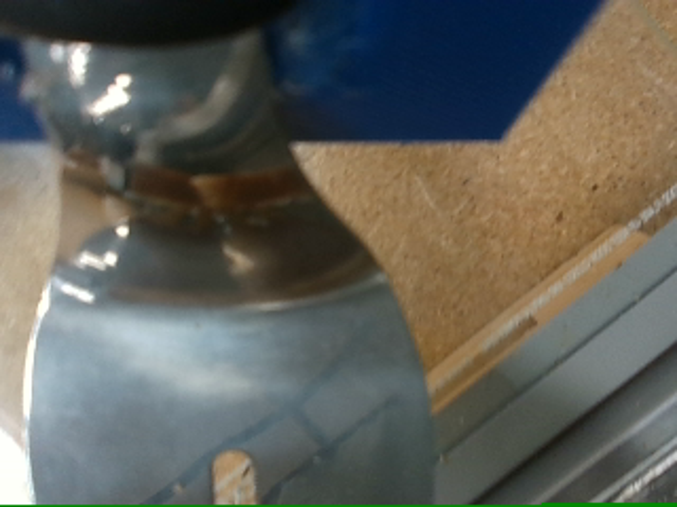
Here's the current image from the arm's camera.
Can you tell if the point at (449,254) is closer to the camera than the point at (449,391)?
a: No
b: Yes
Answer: a: No
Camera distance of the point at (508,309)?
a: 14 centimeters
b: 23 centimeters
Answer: b: 23 centimeters
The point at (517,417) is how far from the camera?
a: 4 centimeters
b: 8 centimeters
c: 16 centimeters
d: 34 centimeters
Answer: c: 16 centimeters
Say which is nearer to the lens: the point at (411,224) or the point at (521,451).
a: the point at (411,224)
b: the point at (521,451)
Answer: b: the point at (521,451)
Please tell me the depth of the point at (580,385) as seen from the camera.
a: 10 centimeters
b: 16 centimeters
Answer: b: 16 centimeters
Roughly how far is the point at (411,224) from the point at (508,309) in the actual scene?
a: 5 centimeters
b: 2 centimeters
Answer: a: 5 centimeters
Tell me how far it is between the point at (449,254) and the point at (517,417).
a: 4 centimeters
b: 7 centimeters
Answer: b: 7 centimeters
